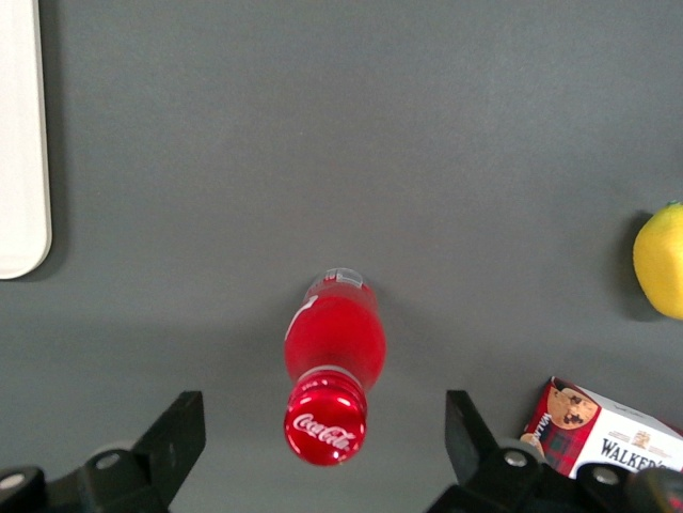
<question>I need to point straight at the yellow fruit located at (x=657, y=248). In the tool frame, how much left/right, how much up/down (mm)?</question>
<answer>Go 228mm to the right and 42mm up.</answer>
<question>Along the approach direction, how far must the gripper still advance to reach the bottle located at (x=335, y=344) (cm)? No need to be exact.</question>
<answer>Still 3cm.</answer>
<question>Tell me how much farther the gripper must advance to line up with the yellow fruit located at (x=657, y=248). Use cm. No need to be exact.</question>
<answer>The yellow fruit located at (x=657, y=248): 14cm.</answer>
